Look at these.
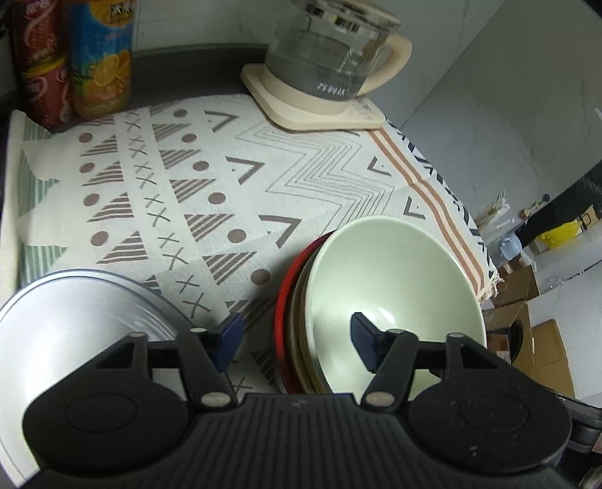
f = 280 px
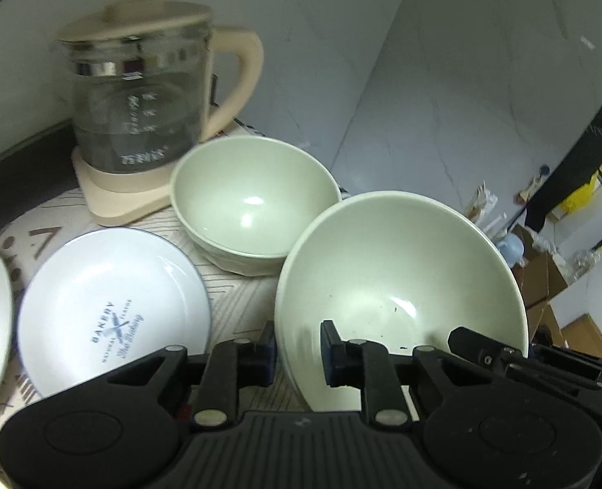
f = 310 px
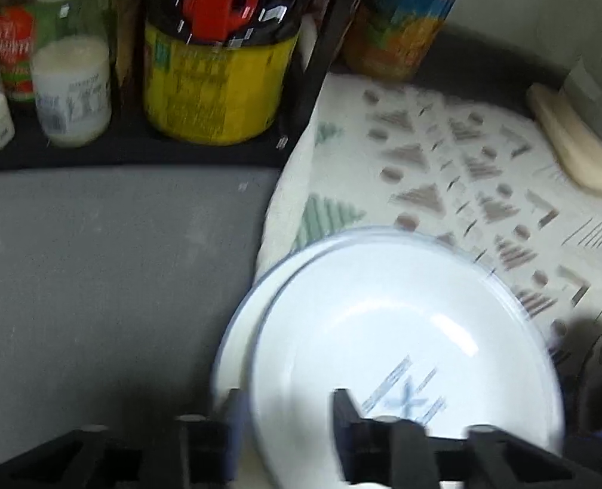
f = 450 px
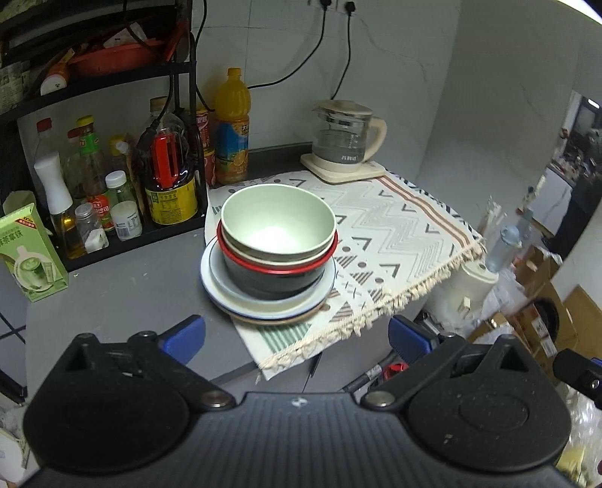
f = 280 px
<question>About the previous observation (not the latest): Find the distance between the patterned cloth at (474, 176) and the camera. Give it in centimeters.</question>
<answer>approx. 37.5cm</answer>
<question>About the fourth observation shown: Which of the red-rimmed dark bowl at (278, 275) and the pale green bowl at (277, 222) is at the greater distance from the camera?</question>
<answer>the pale green bowl</answer>
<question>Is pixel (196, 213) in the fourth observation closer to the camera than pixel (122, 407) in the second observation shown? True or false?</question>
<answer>false</answer>
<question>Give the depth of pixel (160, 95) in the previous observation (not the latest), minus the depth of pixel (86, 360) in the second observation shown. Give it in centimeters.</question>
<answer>6.6cm</answer>
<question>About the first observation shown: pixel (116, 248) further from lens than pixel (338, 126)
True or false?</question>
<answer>false</answer>
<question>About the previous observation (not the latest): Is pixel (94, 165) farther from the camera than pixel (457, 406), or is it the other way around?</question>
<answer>pixel (94, 165)</answer>
